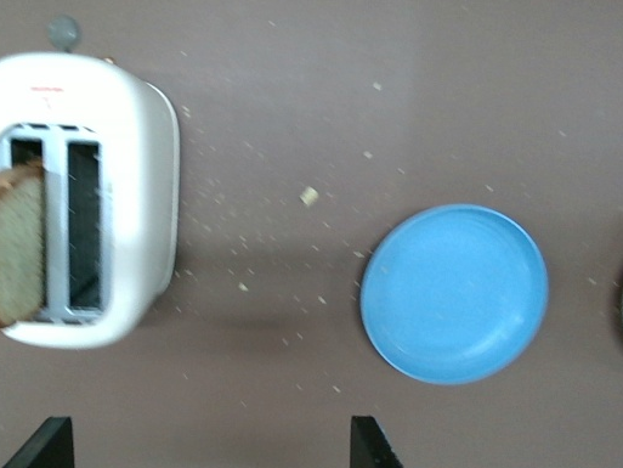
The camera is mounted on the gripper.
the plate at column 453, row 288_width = 198 mm.
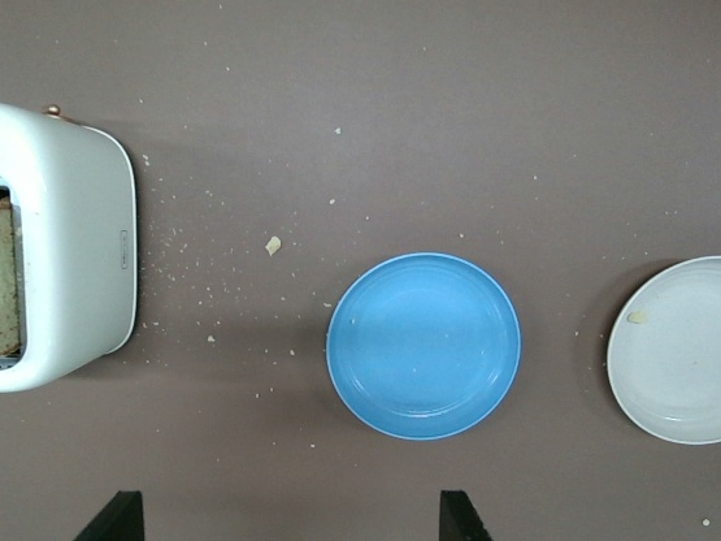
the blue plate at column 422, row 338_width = 198 mm.
